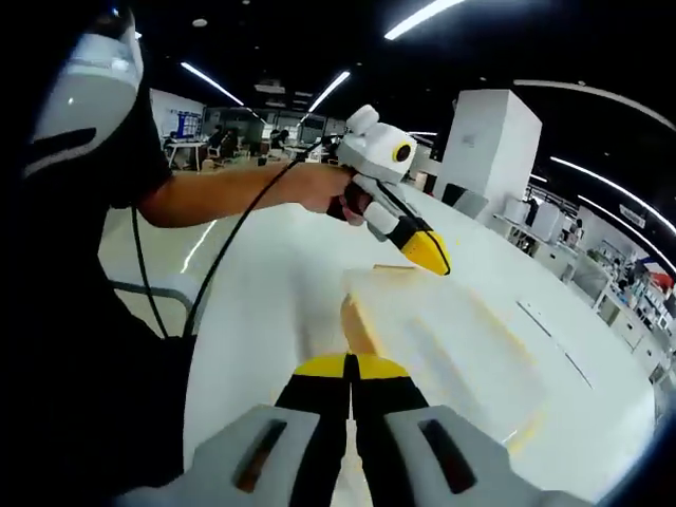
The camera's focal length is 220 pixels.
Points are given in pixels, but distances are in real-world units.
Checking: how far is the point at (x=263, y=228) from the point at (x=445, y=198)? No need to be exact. Around 289 cm.
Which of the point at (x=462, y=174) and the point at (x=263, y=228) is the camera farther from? The point at (x=462, y=174).
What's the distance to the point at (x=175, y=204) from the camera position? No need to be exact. Around 23 cm.
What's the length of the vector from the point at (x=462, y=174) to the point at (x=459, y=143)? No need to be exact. Around 56 cm.
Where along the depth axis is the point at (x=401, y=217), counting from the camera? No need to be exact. Around 22 cm.
